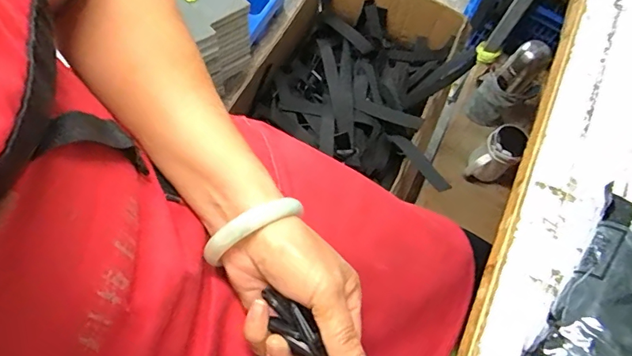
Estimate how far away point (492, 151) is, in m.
0.915
